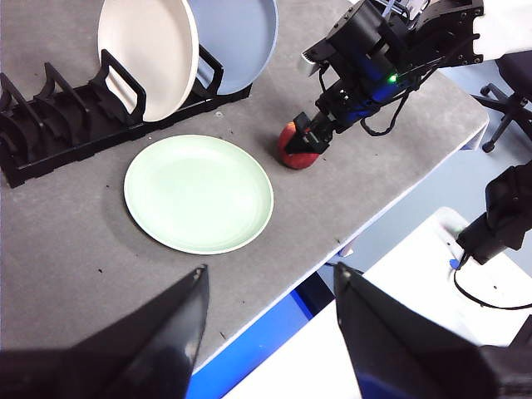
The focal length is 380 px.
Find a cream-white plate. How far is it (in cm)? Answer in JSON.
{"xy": [198, 193], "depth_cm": 53.1}
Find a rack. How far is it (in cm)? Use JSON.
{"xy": [52, 130], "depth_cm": 50.9}
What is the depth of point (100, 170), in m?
0.516
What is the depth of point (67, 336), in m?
0.393
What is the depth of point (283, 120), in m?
0.676
